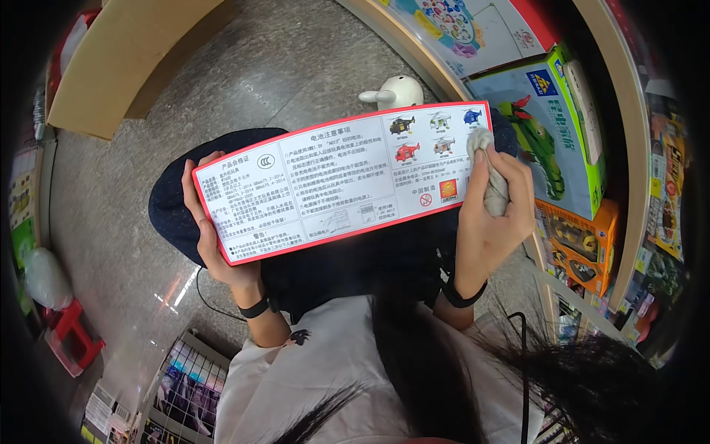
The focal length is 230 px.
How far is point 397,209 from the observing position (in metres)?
0.195

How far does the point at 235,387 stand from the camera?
0.186 m

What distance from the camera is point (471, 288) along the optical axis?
0.210 metres

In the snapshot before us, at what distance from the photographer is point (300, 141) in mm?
166

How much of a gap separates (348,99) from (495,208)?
410mm

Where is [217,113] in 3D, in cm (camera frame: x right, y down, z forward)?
(-31.9, -24.9, 42.4)

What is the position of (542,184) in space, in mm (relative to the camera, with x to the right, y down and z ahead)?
(413, -75, 361)

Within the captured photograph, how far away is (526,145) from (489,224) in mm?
307

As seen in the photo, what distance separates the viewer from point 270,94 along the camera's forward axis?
1.413 ft

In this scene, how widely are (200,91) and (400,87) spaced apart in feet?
1.537

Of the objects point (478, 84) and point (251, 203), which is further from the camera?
point (478, 84)

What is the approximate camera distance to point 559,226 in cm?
39.6

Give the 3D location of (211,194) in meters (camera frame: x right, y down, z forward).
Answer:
(-0.123, -0.022, 0.170)

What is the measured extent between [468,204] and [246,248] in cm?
20.4

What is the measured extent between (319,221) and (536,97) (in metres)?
0.358

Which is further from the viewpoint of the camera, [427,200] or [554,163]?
[554,163]

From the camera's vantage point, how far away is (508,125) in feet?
0.921

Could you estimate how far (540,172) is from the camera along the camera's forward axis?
345mm

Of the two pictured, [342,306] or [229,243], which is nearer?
[229,243]

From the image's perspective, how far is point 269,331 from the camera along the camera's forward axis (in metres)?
0.287

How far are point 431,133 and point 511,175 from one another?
0.255 ft
